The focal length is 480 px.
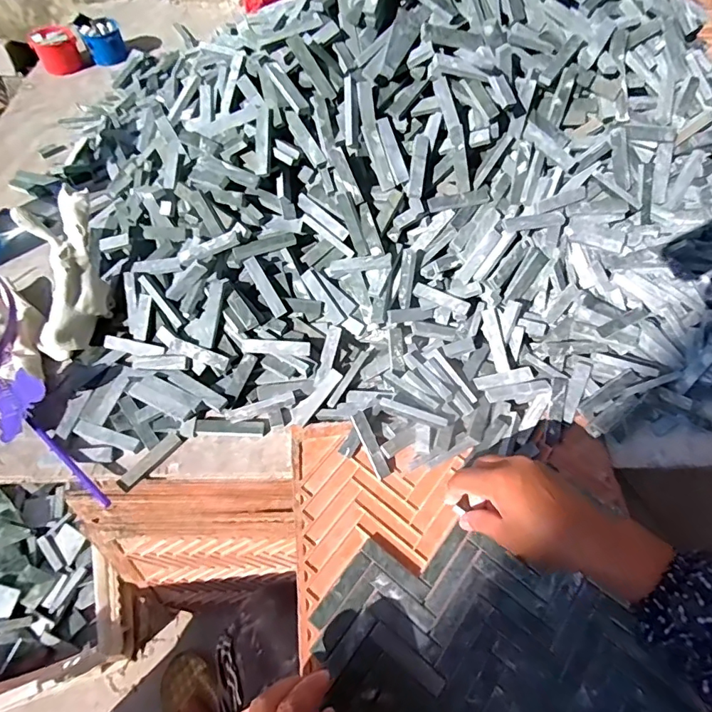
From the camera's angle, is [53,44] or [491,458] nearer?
[491,458]

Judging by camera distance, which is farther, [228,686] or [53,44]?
[53,44]

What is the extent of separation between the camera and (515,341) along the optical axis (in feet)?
1.555

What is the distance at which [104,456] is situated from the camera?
42.6 centimetres

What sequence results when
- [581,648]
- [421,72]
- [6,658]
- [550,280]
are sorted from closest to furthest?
[581,648]
[421,72]
[550,280]
[6,658]

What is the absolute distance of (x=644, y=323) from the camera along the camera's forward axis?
47.7 cm

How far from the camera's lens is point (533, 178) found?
48.2 centimetres

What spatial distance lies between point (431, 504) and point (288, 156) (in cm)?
34.7

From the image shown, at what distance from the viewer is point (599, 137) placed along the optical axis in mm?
474

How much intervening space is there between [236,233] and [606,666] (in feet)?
1.564

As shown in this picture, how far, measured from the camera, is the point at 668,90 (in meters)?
0.474

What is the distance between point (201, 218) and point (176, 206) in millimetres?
34

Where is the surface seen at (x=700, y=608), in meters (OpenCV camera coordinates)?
(0.200, 0.147, 0.278)

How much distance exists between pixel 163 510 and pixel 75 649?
0.317 meters

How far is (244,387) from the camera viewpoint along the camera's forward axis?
0.454 meters

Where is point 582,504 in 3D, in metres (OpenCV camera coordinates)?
(0.170, 0.111, 0.357)

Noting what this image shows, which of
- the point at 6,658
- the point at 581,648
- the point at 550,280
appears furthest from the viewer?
the point at 6,658

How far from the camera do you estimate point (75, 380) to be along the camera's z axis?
1.500 feet

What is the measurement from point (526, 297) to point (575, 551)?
0.259m

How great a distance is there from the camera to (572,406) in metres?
0.461

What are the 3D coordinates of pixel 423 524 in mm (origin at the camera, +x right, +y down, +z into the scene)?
(59, 147, 418)

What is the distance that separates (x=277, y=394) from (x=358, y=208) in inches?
7.79

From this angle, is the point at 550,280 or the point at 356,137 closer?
the point at 356,137
